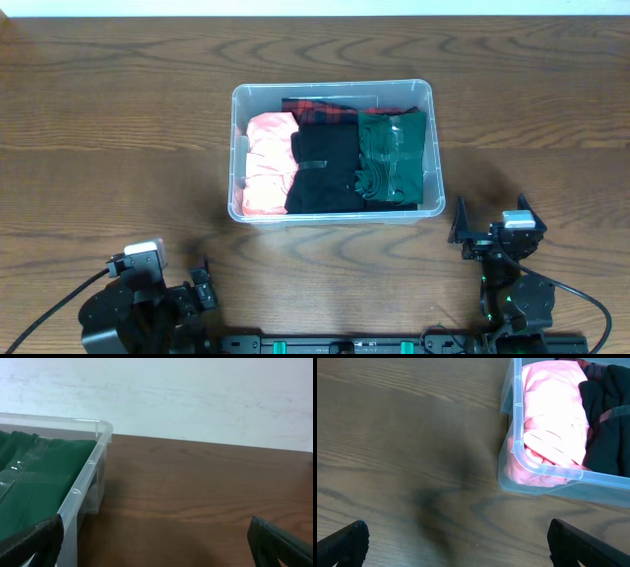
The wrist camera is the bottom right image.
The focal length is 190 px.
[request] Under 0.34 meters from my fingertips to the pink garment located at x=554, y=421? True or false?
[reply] True
